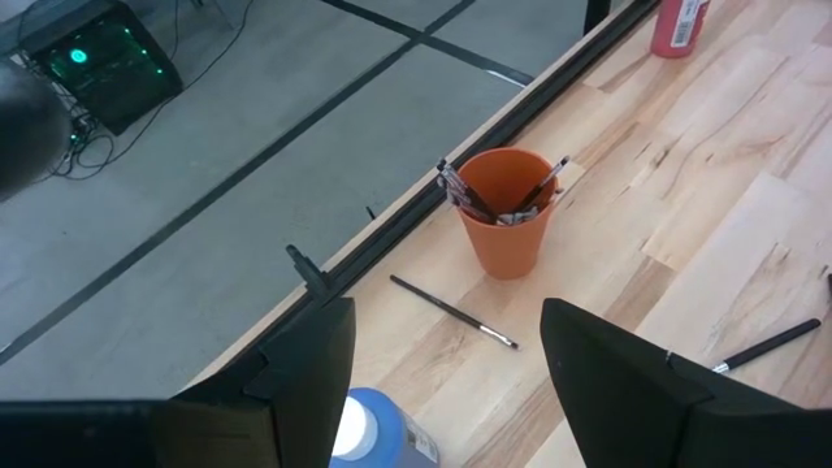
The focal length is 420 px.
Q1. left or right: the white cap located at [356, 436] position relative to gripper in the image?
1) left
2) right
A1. 1

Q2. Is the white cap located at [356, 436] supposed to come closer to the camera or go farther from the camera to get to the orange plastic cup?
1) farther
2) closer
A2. 1

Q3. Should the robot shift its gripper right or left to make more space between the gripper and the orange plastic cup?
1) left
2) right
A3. 1

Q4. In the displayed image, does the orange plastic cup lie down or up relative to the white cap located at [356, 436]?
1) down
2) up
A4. 2

